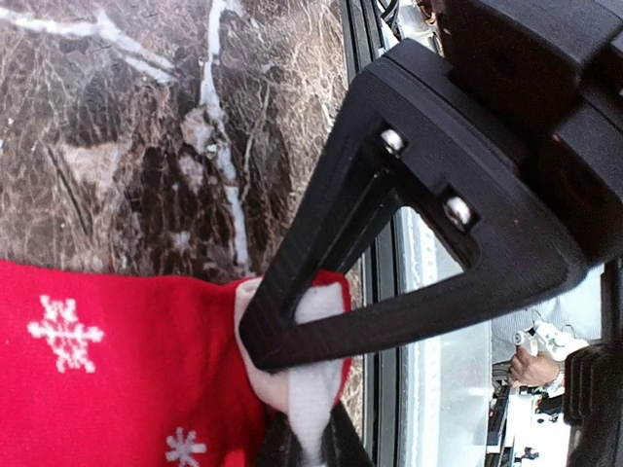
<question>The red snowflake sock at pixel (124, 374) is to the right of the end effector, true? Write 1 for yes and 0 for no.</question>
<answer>0</answer>
